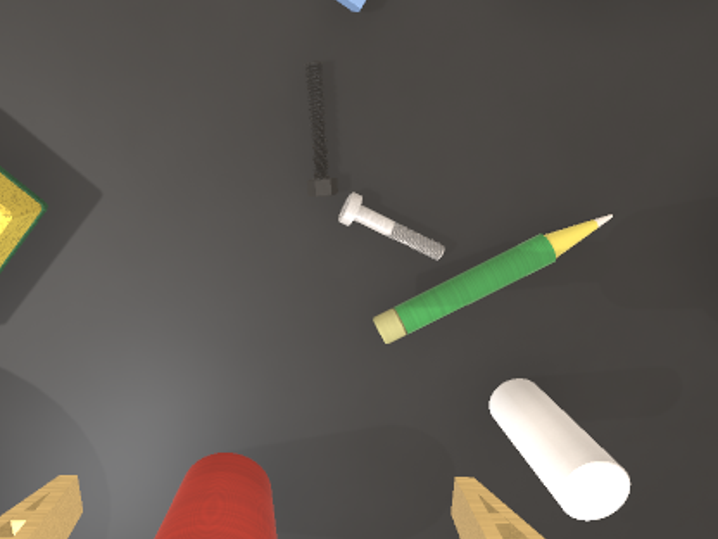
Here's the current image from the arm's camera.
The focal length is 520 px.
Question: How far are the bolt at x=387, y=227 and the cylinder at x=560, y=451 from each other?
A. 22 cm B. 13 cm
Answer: B

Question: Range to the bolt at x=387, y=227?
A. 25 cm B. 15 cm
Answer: A

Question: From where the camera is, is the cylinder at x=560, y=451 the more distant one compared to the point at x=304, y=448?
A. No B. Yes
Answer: A

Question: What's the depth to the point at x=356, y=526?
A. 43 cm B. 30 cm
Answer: B

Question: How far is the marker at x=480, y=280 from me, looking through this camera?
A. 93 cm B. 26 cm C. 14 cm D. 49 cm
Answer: B

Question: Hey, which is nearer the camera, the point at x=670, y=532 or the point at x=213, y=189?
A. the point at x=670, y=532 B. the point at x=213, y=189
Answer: B

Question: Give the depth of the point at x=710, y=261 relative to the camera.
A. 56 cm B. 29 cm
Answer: B

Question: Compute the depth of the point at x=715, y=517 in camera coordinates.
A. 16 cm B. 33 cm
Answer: B

